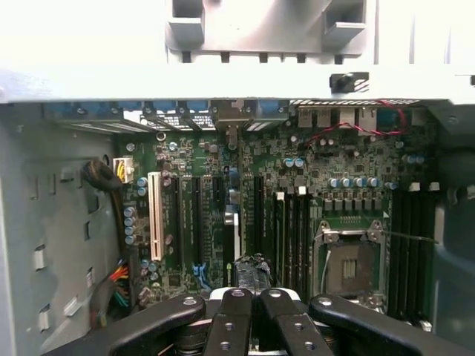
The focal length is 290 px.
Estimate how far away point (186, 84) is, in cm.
13.8
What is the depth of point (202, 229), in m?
0.296
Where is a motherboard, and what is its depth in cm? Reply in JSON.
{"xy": [294, 194], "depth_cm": 28.7}
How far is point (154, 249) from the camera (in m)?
0.284
